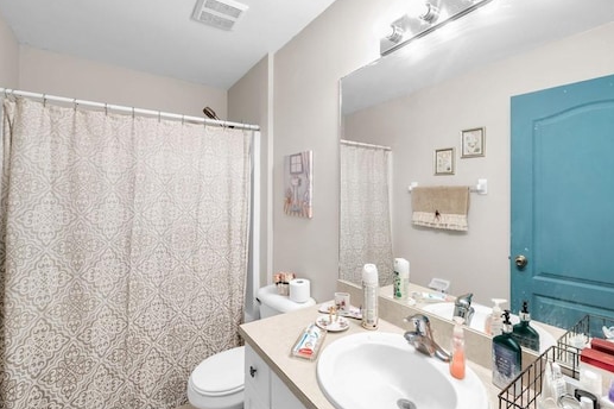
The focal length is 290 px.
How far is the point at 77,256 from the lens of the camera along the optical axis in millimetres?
1509

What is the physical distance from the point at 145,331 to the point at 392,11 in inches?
84.1

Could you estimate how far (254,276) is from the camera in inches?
85.0

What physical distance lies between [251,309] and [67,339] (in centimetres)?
110

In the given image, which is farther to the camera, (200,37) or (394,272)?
(200,37)

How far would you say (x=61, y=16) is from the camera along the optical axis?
60.9 inches

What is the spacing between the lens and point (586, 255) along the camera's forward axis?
0.74m

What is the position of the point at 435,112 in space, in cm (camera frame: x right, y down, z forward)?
(45, -33, 104)

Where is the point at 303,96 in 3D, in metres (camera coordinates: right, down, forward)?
(-0.03, -0.65, 1.71)

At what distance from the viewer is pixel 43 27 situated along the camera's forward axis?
1.64 meters

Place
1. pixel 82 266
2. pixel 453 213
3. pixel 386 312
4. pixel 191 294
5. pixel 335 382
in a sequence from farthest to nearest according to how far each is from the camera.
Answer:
pixel 191 294 → pixel 82 266 → pixel 386 312 → pixel 453 213 → pixel 335 382

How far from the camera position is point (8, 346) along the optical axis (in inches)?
52.8

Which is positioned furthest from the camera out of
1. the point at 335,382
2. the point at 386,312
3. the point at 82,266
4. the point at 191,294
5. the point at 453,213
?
the point at 191,294

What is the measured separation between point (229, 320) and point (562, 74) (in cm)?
210

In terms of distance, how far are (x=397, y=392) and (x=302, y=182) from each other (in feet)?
3.67

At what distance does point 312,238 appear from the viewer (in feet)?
5.54

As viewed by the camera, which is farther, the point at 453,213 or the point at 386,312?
the point at 386,312

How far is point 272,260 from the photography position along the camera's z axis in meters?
2.10

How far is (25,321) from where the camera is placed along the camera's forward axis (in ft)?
4.52

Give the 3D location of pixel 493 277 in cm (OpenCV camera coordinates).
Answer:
(57, 22, 91)

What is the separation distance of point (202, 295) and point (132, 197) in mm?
770

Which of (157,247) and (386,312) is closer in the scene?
(386,312)

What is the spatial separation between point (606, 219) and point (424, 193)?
1.51 ft
